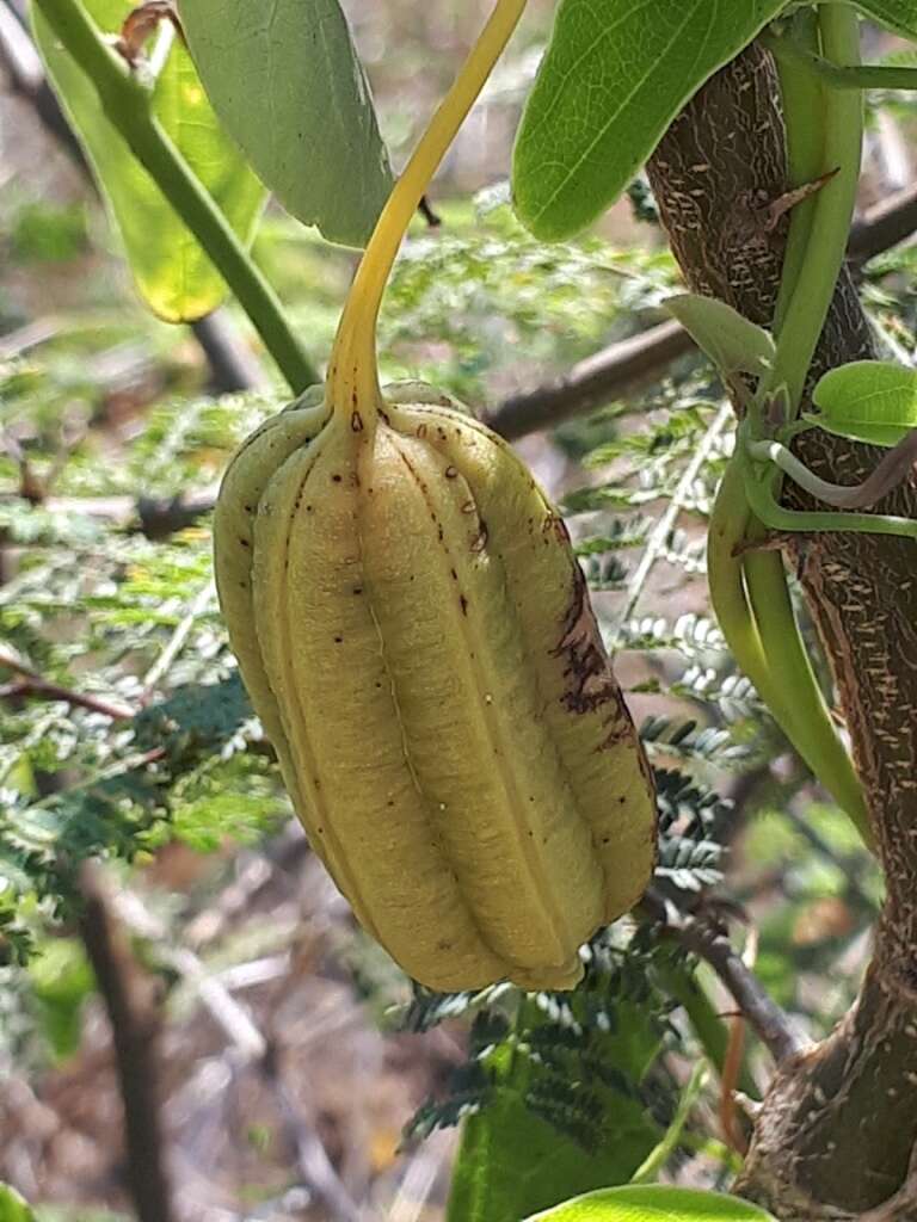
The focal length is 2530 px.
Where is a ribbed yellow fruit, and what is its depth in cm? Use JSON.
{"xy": [436, 690], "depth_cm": 23.9}
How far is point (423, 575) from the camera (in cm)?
23.5
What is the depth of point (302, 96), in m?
0.231
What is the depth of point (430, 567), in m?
0.235
